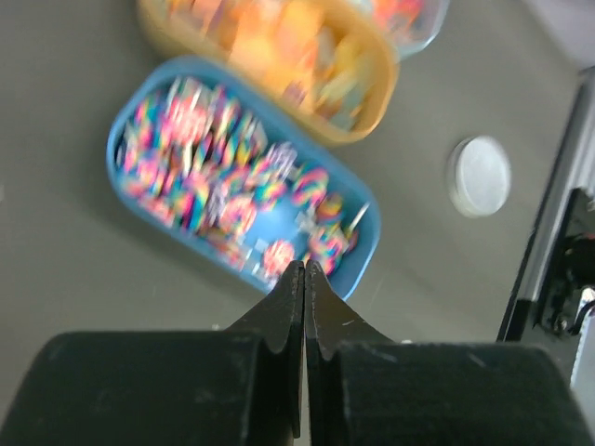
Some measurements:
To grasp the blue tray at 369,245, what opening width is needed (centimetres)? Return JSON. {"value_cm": 11.1}
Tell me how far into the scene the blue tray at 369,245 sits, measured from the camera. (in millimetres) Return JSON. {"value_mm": 278}
